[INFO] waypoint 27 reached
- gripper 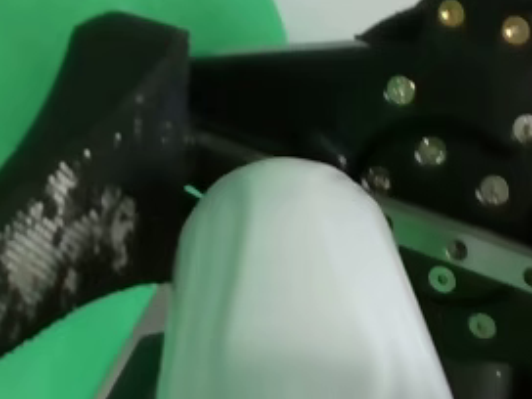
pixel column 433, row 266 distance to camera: 23 cm
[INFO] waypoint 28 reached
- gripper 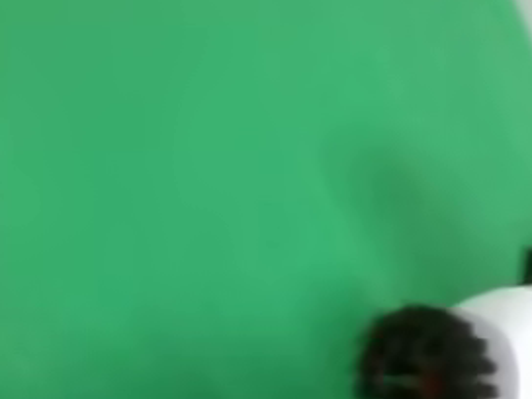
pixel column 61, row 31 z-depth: 52 cm
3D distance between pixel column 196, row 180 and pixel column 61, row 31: 9 cm
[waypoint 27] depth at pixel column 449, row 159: 22 cm
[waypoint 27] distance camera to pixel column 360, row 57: 23 cm
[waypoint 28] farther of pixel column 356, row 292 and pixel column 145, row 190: pixel column 356, row 292
